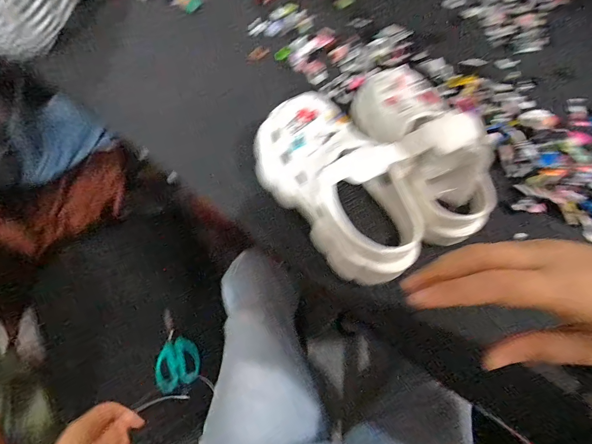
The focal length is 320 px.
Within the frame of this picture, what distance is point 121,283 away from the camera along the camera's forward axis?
0.839m

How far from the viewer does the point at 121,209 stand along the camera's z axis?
840 millimetres

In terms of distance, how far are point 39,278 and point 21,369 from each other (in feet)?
0.656

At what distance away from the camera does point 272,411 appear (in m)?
0.476

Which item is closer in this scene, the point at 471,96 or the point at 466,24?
the point at 471,96

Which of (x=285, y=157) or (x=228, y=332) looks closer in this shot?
(x=285, y=157)

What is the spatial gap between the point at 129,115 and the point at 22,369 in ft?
2.084

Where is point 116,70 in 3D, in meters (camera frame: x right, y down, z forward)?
(-0.426, -0.359, 0.759)

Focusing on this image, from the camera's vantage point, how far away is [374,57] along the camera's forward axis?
578mm

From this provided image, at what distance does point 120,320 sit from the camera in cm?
83.1

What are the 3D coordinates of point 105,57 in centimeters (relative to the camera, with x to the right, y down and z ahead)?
(-44.1, -38.1, 74.2)

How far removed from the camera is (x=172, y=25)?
0.695m

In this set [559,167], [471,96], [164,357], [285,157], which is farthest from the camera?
[164,357]

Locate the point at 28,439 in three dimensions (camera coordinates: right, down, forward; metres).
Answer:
(-0.555, 0.451, 0.665)

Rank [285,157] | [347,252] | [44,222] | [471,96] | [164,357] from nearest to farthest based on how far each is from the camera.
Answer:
1. [347,252]
2. [285,157]
3. [471,96]
4. [164,357]
5. [44,222]

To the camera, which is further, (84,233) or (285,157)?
(84,233)

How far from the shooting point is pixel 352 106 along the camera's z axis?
0.492m

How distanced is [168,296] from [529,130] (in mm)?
872

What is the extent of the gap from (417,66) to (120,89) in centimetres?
68.1

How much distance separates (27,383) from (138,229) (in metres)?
0.406

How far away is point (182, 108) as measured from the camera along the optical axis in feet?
2.645

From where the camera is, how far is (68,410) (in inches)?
29.36

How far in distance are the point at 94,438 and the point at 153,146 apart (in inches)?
26.74
